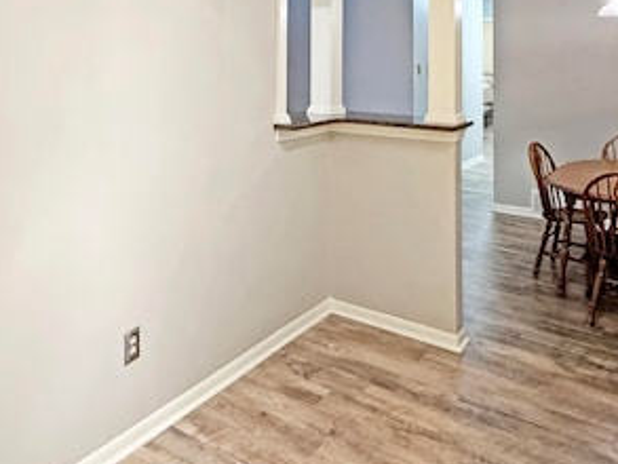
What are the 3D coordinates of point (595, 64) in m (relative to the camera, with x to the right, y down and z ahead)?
(2.58, -1.54, 5.69)

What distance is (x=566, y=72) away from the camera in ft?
19.2

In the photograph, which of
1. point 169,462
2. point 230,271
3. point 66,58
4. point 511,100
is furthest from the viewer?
point 511,100

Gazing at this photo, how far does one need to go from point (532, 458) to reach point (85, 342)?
1.80 m

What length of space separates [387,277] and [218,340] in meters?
1.13

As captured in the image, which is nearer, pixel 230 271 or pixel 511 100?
pixel 230 271

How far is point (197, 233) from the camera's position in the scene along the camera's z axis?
2833 mm

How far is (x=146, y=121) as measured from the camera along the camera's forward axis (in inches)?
96.7

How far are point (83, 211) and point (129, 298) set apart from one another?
1.46 feet

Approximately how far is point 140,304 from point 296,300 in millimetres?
1244

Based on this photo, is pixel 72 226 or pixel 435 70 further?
pixel 435 70

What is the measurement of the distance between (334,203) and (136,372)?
1664mm

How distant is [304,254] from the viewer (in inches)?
145

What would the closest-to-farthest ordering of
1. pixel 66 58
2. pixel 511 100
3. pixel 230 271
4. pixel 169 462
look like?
1. pixel 66 58
2. pixel 169 462
3. pixel 230 271
4. pixel 511 100

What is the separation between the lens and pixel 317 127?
356cm

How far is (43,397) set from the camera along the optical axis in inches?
86.7

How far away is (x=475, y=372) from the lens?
10.8 ft

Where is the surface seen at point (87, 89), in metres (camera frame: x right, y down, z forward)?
(-0.81, -0.52, 2.18)

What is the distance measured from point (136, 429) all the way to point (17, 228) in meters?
1.04

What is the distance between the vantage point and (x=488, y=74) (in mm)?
11689

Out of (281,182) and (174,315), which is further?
(281,182)

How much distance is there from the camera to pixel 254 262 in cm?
325

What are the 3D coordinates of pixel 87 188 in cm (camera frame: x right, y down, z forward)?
(-82, -16, 225)
